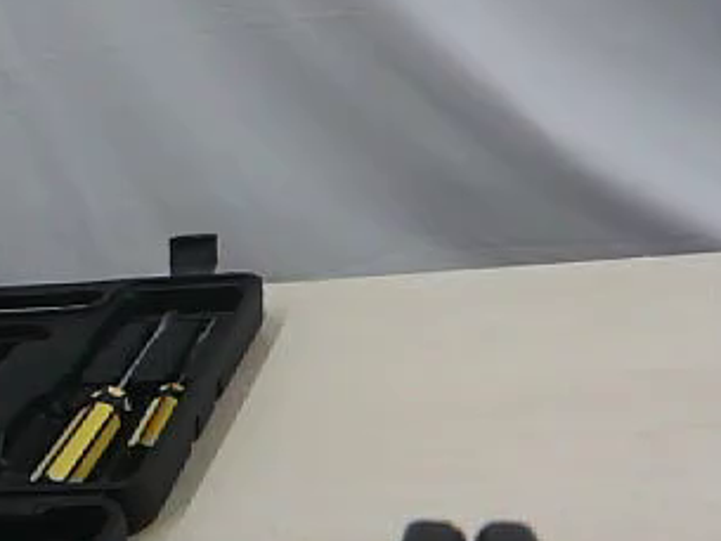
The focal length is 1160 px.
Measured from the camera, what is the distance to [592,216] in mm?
1179

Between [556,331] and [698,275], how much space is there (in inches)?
4.17

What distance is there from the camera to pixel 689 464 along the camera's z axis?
507mm

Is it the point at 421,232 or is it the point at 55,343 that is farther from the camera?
the point at 421,232

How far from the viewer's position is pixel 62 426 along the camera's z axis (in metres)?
0.572

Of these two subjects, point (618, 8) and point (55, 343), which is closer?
point (55, 343)

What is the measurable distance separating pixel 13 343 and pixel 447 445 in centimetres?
26.8

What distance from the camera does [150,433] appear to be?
0.564 metres

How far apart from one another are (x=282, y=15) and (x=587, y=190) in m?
0.344

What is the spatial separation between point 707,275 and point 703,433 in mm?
180

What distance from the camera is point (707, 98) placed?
109.1 centimetres

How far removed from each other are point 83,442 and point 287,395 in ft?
0.383

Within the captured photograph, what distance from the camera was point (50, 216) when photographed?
122.0 cm

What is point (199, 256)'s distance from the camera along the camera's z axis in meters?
0.735

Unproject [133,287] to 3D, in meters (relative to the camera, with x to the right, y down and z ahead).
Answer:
(-0.137, 0.010, 0.719)

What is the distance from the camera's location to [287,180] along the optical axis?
120.2 cm

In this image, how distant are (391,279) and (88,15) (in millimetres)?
522

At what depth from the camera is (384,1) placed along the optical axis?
110.2 cm

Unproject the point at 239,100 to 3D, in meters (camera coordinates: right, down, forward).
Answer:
(-0.117, -0.166, 1.160)

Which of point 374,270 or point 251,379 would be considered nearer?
point 251,379

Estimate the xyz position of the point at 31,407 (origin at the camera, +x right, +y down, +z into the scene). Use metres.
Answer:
(-0.161, 0.068, 0.585)
